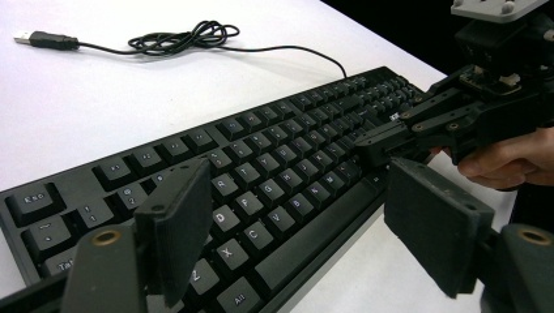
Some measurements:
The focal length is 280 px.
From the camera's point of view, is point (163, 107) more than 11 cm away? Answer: yes
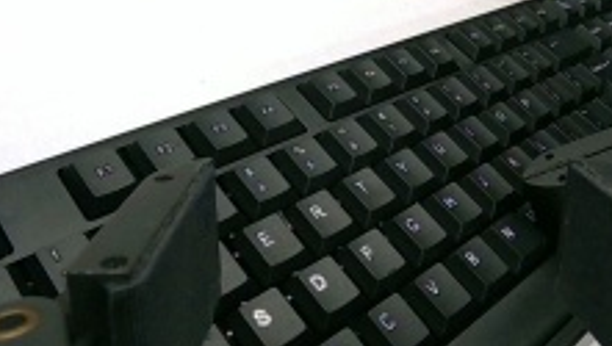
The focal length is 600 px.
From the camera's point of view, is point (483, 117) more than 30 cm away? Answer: no
